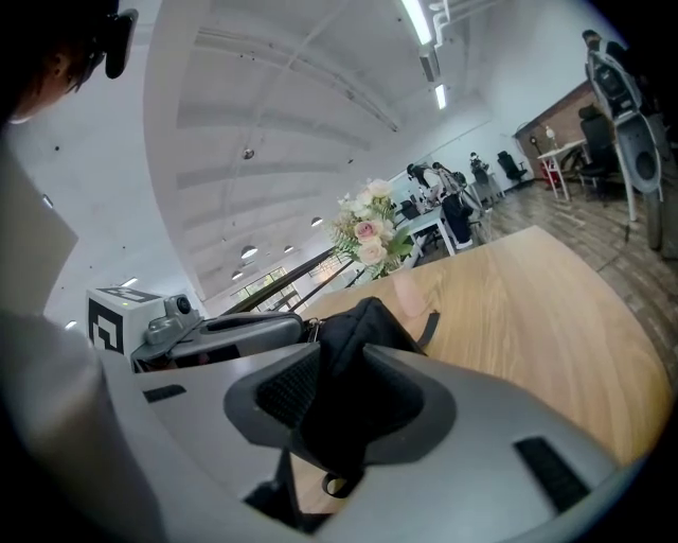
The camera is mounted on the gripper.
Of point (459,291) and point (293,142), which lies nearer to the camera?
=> Looks like point (459,291).
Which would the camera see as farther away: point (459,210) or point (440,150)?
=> Probably point (440,150).
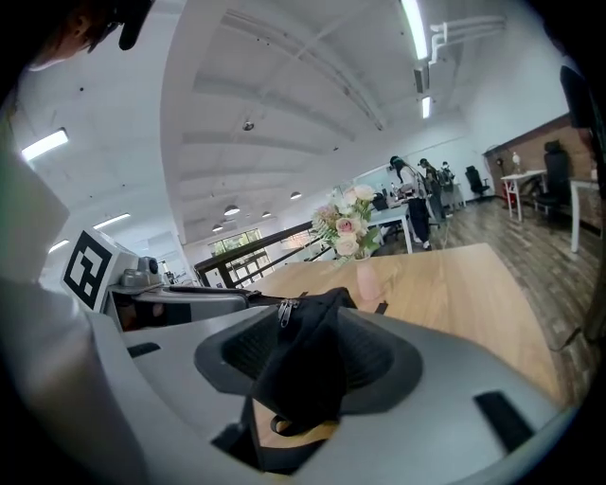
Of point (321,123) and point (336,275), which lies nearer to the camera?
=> Looks like point (336,275).
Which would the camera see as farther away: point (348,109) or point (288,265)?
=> Probably point (348,109).
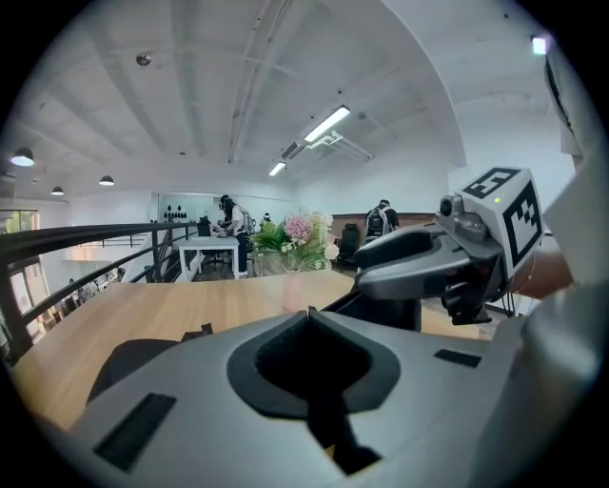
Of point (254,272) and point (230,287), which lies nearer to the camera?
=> Looks like point (230,287).
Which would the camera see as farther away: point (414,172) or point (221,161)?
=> Probably point (221,161).
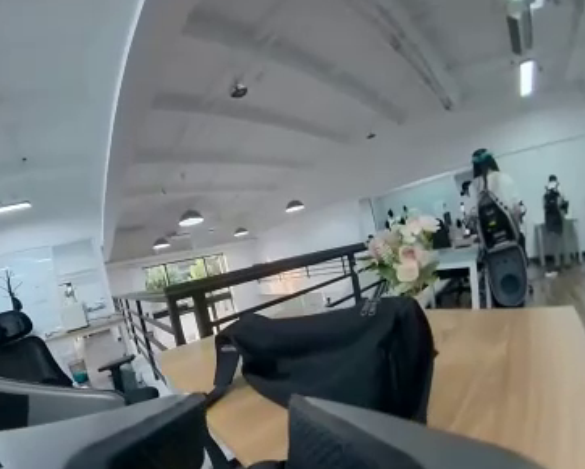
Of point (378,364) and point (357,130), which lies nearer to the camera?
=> Looks like point (378,364).
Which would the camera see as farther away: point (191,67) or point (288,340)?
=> Probably point (191,67).
